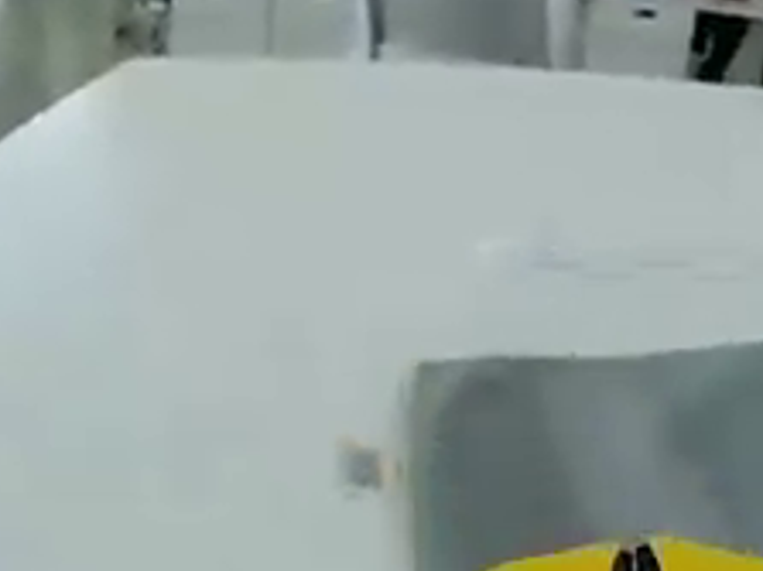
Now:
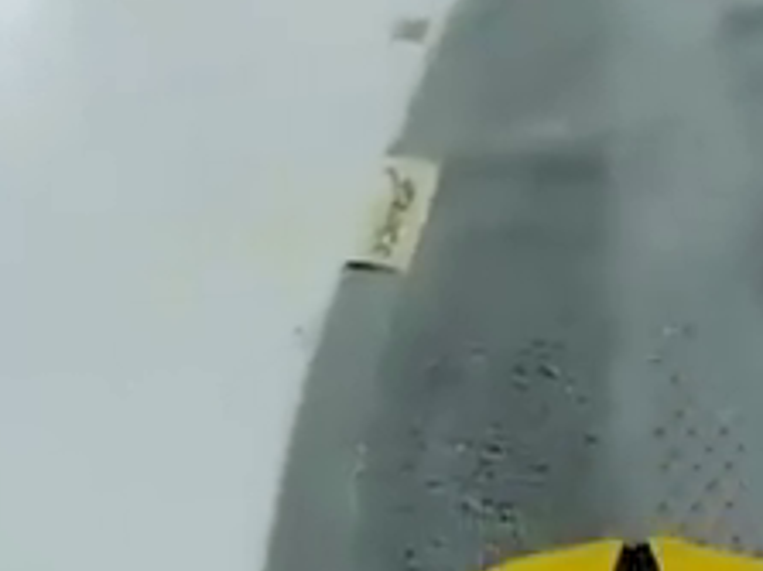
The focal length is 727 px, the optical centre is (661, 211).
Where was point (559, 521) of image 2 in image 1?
out of view
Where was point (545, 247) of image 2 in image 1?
out of view
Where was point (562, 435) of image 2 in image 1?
out of view
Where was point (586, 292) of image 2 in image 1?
out of view
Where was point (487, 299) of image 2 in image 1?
out of view
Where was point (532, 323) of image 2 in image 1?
out of view
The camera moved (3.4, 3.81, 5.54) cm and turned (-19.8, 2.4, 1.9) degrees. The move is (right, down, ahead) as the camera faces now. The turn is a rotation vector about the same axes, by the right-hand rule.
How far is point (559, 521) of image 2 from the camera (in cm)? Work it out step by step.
Same point in image 1: out of view, so can't triangulate
Estimated depth: about 12.1 cm
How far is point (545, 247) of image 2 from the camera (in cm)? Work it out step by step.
Same point in image 1: out of view, so can't triangulate
Estimated depth: about 17.3 cm
